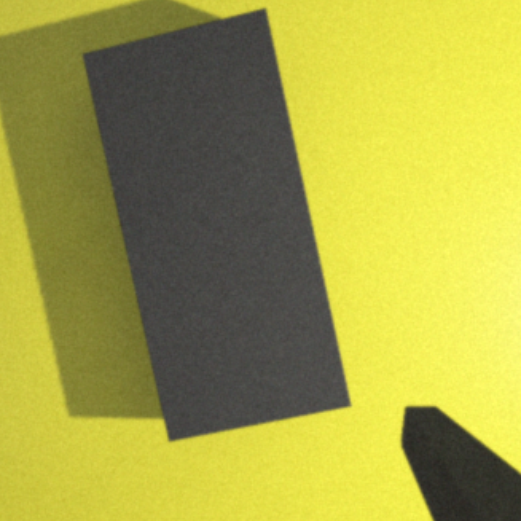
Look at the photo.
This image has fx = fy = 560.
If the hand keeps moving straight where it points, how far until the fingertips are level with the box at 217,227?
15.2 centimeters.
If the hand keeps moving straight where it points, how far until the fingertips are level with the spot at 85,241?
18.7 centimeters.
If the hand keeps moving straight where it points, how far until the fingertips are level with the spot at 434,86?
19.6 centimeters.
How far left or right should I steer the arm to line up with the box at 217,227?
1.1 centimeters to the right.
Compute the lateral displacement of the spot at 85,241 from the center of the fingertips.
5.8 centimeters to the left.
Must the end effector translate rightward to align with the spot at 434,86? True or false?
True.
